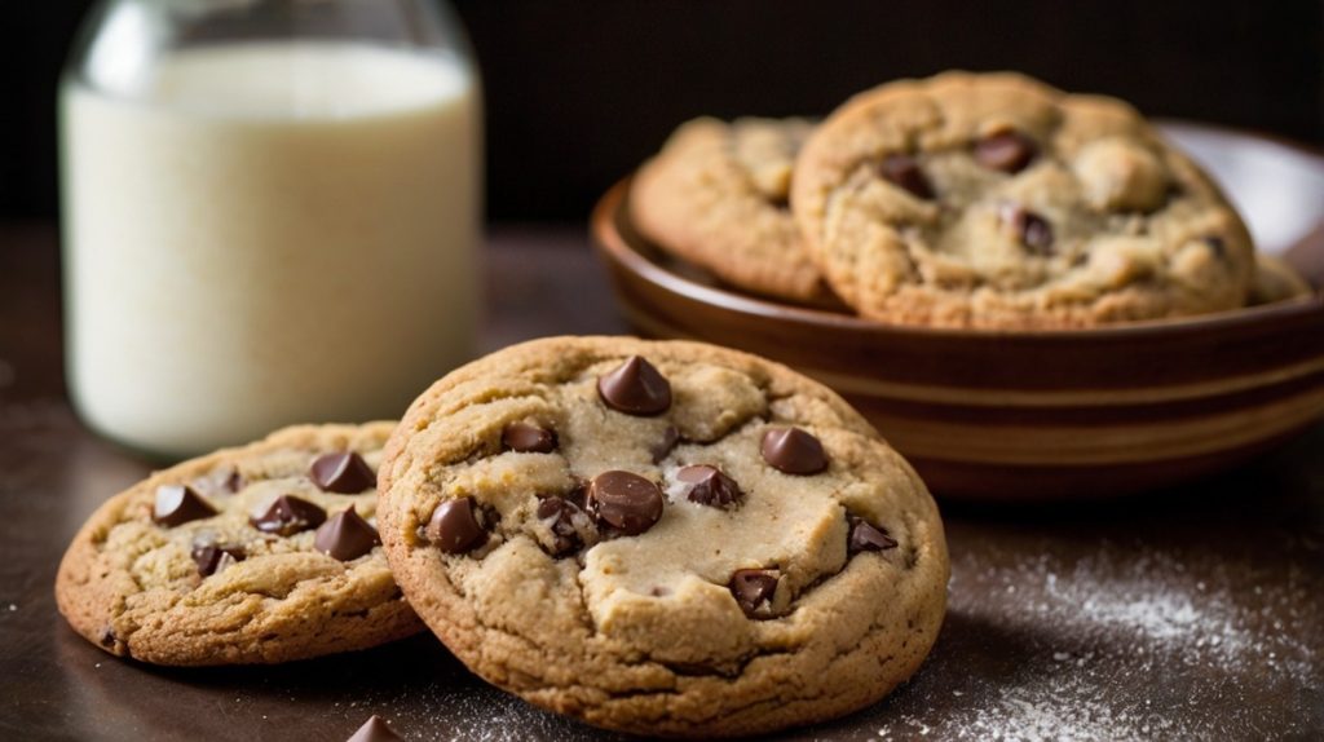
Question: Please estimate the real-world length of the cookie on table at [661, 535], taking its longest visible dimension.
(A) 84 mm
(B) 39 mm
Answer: (A)

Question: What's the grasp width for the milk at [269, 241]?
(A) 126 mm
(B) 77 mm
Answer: (B)

